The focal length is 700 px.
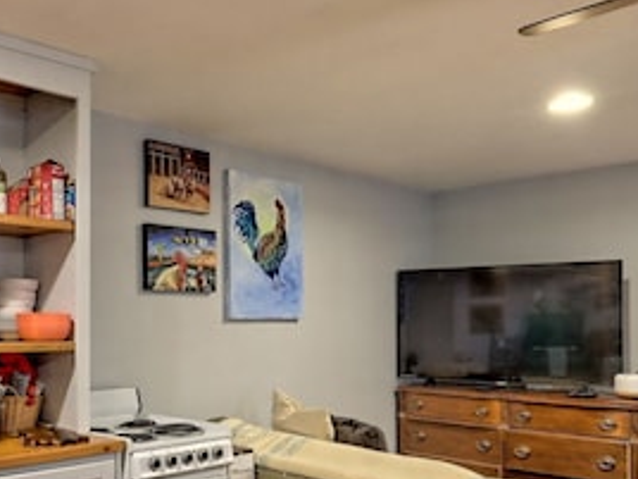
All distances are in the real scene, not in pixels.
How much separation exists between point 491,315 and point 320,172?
1478mm

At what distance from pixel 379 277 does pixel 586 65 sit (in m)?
2.32

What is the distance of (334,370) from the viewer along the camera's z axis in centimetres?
456

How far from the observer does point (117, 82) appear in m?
2.80

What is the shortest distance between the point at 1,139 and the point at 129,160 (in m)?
0.77

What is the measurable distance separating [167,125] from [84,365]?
1.48 metres

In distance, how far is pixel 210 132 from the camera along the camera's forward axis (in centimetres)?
364

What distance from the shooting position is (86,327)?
243cm

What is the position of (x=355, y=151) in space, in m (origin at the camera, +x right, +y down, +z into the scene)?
(0.17, -0.49, 4.24)

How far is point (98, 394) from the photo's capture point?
2903 millimetres

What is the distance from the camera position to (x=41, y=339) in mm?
2318

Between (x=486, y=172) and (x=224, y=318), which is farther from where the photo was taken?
(x=486, y=172)

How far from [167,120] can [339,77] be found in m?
0.90

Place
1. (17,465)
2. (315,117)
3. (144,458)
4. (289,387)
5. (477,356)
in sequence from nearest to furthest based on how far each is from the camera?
1. (17,465)
2. (144,458)
3. (315,117)
4. (289,387)
5. (477,356)

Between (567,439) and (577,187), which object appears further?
(577,187)

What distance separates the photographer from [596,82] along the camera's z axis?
3.26m

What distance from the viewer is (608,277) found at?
15.3ft

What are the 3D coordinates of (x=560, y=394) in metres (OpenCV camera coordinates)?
(1.39, 0.95, 4.58)

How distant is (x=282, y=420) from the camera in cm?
351

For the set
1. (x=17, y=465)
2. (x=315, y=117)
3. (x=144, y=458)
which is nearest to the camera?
(x=17, y=465)

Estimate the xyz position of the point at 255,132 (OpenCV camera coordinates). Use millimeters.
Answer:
(-350, -544, 3685)

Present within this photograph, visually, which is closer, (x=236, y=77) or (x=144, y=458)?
(x=144, y=458)

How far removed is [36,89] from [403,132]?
2042mm
